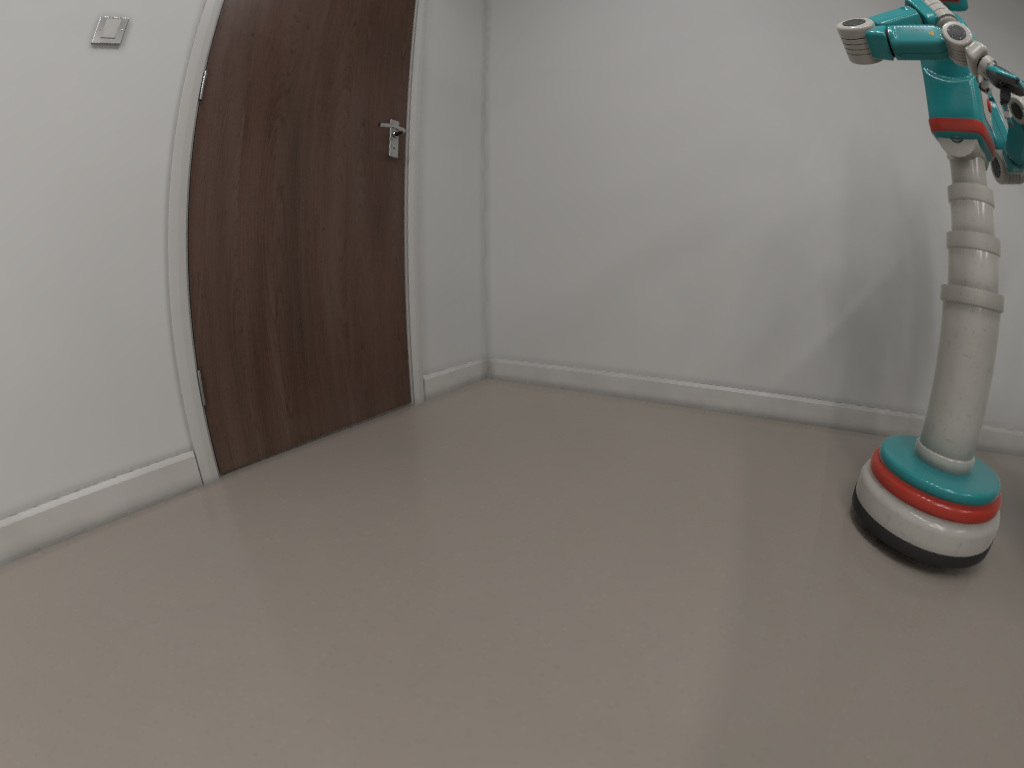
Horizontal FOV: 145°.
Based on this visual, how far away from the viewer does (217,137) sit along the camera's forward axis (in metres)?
0.71

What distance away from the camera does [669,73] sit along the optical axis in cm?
117.4

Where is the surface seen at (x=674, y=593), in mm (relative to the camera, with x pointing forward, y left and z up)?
(547, -258, -332)

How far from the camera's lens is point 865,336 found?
1050mm

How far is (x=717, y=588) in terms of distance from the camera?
1.777 feet

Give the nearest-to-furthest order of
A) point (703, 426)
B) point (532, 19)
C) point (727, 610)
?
point (727, 610) < point (703, 426) < point (532, 19)

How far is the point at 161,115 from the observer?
0.55 m

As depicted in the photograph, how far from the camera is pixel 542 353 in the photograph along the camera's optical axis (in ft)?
5.78

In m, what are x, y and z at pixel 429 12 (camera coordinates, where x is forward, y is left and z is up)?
(1.172, 0.349, 1.573)

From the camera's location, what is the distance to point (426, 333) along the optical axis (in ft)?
5.07

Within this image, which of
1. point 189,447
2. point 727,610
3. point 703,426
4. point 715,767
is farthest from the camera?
point 703,426

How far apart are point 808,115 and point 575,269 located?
1.16m

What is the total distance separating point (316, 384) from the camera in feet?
3.75

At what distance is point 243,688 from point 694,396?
5.126 feet

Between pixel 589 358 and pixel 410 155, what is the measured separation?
1.07 meters

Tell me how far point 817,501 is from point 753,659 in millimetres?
541

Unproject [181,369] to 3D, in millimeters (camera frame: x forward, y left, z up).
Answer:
(752, 803, 35)

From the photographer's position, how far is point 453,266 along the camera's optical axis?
1626 mm

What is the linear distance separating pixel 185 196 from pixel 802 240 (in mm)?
1868

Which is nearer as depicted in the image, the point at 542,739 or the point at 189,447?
the point at 542,739

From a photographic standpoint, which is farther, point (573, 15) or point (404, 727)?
point (573, 15)

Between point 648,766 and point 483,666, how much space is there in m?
0.24
